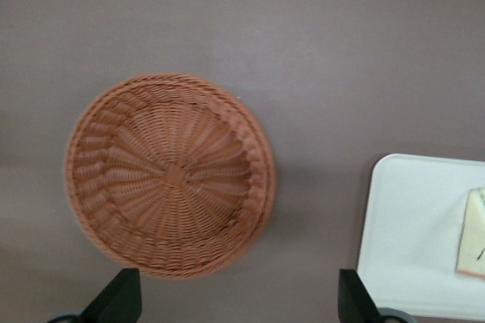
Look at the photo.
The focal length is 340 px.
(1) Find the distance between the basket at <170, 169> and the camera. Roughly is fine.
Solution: 50 centimetres
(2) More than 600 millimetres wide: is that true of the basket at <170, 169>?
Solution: no
